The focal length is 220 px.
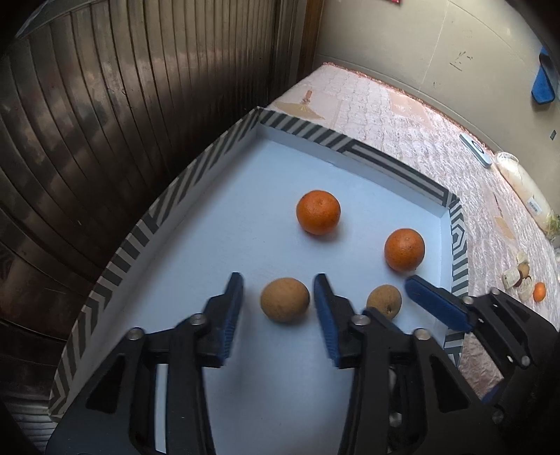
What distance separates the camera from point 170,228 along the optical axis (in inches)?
5.66

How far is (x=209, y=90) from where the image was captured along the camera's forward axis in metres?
0.29

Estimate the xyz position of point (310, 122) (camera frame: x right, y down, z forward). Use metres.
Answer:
(0.031, -0.097, 0.179)

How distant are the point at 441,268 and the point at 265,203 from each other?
0.558 feet

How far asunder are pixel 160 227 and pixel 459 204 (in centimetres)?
25.8

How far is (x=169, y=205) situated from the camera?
0.439ft

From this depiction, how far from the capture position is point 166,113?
0.23m

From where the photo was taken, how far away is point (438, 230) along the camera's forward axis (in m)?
0.17

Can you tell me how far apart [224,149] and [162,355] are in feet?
0.51

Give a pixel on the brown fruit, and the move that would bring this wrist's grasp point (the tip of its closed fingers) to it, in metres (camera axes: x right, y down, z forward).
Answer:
(284, 300), offset (0.004, 0.002, -0.023)

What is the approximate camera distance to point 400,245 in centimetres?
13.1

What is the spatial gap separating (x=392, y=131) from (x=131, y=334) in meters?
0.36

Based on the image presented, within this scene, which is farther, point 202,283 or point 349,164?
point 349,164

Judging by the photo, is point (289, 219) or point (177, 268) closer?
point (177, 268)

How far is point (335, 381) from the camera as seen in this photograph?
108 millimetres

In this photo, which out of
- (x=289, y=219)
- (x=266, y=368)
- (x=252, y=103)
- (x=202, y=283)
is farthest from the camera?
(x=252, y=103)

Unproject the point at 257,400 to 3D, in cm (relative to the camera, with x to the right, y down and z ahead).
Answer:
(-1.2, 10.3, 9.9)

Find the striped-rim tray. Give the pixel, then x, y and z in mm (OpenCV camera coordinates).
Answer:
(356, 149), at (73, -73, 179)

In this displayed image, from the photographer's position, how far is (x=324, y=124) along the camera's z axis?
0.818ft
